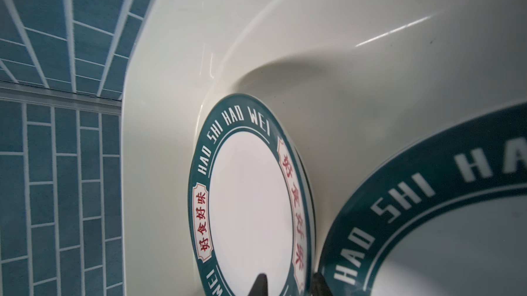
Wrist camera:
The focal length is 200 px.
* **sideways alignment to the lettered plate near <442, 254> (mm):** right: 69
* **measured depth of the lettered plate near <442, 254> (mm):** 86
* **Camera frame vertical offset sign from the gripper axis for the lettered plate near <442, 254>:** up
